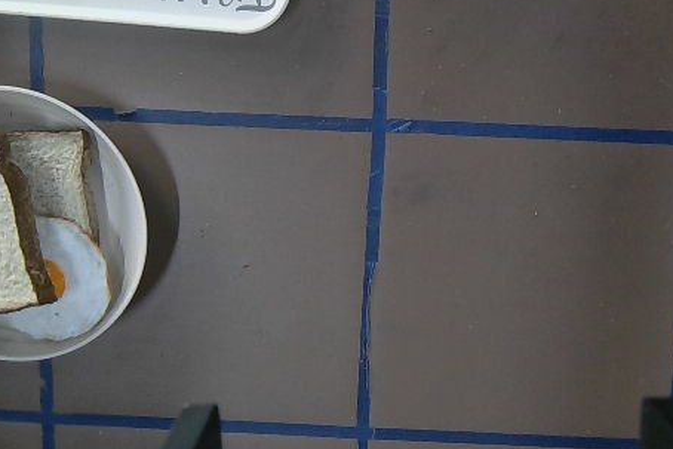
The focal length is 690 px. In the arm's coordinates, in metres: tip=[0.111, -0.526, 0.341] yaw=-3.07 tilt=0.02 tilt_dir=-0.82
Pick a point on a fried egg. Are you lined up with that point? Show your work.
Fried egg: pixel (73, 260)
Spot straight below the gripper: (398, 199)
Gap right in the picture ≈ -0.232 m
Gap up in the picture ≈ -0.033 m
Picture right, in the arm's axes = (cos(yaw), sin(yaw)) = (cos(-3.07), sin(-3.07)) = (-0.997, -0.072)
Picture up, in the arm's axes = (-sin(yaw), cos(yaw)) = (0.072, -0.997)
Move = gap right × picture right + gap up × picture up = -0.232 × (-0.997, -0.072) + (-0.033) × (0.072, -0.997) = (0.229, 0.050) m
Target = tip + move = (0.111, -0.526) + (0.229, 0.050) = (0.340, -0.476) m
Distance to move = √(0.229² + 0.050²) = 0.234 m
Lined up (within 0.02 m)? 0.234 ≥ 0.02, so no
